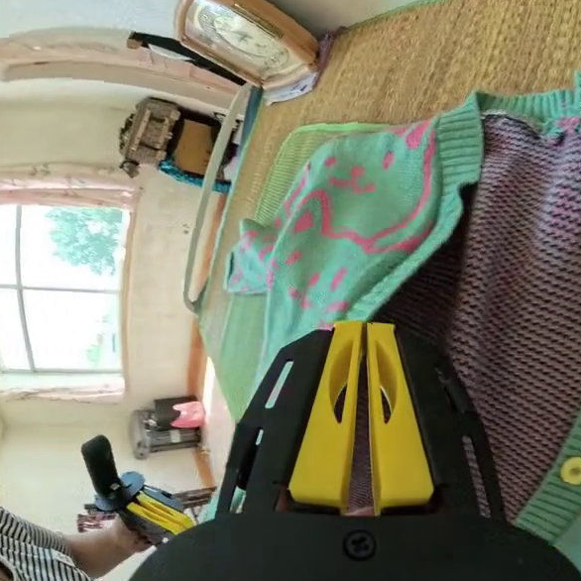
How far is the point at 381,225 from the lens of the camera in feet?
0.78

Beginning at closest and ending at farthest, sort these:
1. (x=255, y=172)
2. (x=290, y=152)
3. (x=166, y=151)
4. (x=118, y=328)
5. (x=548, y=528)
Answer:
(x=548, y=528)
(x=290, y=152)
(x=255, y=172)
(x=166, y=151)
(x=118, y=328)

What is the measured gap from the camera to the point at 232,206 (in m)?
0.83

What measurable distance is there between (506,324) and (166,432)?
4134mm

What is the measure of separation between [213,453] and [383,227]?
3.59 metres

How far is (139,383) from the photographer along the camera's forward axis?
3.39 meters

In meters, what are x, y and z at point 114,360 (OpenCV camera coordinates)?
(-2.299, 0.783, 3.207)

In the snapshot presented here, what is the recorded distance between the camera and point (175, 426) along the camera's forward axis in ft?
10.74

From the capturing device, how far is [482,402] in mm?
149

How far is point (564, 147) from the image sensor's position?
0.360ft

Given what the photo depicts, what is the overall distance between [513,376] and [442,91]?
0.935ft

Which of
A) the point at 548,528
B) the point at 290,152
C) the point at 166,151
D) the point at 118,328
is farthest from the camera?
the point at 118,328

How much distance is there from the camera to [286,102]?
606mm

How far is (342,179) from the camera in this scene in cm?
30.2

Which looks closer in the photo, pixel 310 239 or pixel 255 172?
pixel 310 239

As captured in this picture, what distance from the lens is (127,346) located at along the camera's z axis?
3.16 metres

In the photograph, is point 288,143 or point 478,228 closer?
point 478,228

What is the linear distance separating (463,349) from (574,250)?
100 mm

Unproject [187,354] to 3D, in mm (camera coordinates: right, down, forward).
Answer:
(-1355, 776, 3491)

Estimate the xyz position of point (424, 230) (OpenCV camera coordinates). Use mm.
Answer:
(101, -49, 195)

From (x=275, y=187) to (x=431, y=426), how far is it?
55.7 cm

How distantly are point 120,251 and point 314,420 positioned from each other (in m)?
3.27

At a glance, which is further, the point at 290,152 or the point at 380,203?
the point at 290,152
